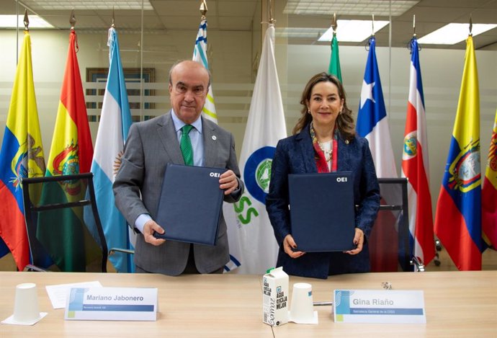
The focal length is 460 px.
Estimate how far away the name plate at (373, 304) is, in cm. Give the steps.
Opposite edges: (332, 306), (425, 306)
True span: about 29.5 cm
Span in pixels = 425 - 332 = 93 px
Depth = focal length * true span / span in pixels = 460 * 29.5 / 93 = 145.9 cm
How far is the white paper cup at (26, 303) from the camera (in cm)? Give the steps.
Opposite edges: (26, 282), (26, 323)
True span: about 12.5 cm
Span in pixels = 323 - 282 = 41 px
Depth = focal length * true span / span in pixels = 460 * 12.5 / 41 = 140.2 cm
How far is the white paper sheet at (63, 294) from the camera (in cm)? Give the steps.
Opposite edges: (46, 291), (101, 285)
True span: about 20.5 cm
Span in pixels = sqrt((101 - 46)^2 + (291 - 285)^2) = 55 px
Depth = focal length * true span / span in pixels = 460 * 20.5 / 55 = 171.5 cm
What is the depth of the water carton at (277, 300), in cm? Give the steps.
Opposite edges: (275, 268), (275, 326)
True span: about 17.9 cm
Span in pixels = 326 - 268 = 58 px
Depth = focal length * true span / span in pixels = 460 * 17.9 / 58 = 142.0 cm
